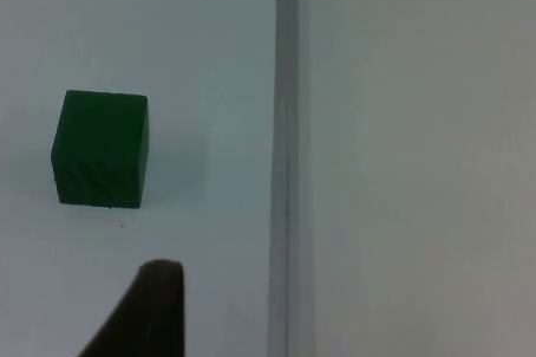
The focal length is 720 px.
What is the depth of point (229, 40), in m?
0.531
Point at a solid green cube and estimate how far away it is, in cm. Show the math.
Location: (102, 148)
Edges: (95, 206), (104, 92)
Span in pixels = √((104 - 95)² + (206 - 92)²) = 114 px
Physical span ≈ 6.9 cm
Distance = focal length · physical span / span in pixels = 720 · 6.9 / 114 = 43.6 cm
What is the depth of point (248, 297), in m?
0.398
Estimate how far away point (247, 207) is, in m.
0.437
